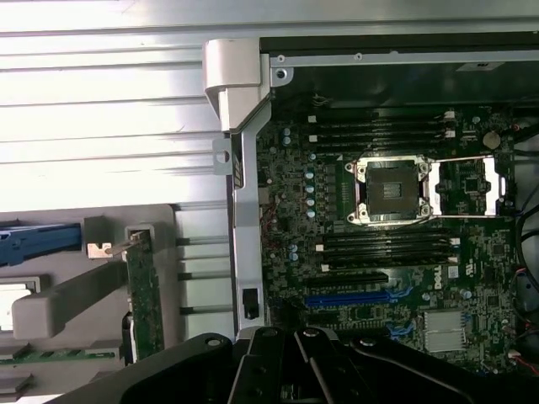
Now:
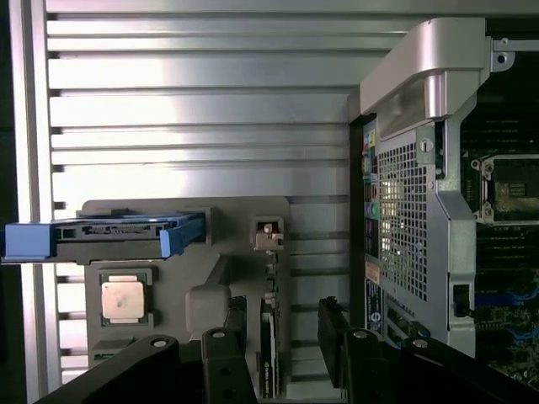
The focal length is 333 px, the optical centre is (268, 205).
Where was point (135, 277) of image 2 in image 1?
[23, 285]
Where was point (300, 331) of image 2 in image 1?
[190, 332]
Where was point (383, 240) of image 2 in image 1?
hidden
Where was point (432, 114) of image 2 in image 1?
[223, 128]
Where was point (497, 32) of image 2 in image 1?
[273, 50]
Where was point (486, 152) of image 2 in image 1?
[360, 155]
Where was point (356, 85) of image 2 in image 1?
hidden
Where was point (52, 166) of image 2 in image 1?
out of view
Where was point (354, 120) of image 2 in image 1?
hidden
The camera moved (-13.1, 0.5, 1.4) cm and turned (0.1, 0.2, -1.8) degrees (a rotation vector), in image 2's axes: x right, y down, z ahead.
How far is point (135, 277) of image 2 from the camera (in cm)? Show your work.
Same point in image 1: (23, 285)
Lens distortion: small
With the camera's turn undone = (23, 285) rotated by (-0.1, -0.2, 1.8) degrees = (19, 278)
Shift in x = 19 − 135 = -116 px
Pixels from centre = 19 − 268 = -249 px
Depth = (focal length × move right − pixels from centre × move ahead) / shift = (333 × (-13.1) − (-249) × 1.4) / (-116) = (-4362.3 − (-348.6)) / (-116) = -4013.7 / (-116) = 34.6 cm
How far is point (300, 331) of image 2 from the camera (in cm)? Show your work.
Same point in image 1: (190, 332)
Lens distortion: small
With the camera's turn undone = (190, 332) rotated by (-0.1, -0.2, 1.8) degrees = (185, 330)
Shift in x = 185 − 300 = -115 px
Pixels from centre = 185 − 268 = -83 px
Depth = (focal length × move right − pixels from centre × move ahead) / shift = (333 × (-13.1) − (-83) × 1.4) / (-115) = (-4362.3 − (-116.2)) / (-115) = -4246.1 / (-115) = 36.9 cm
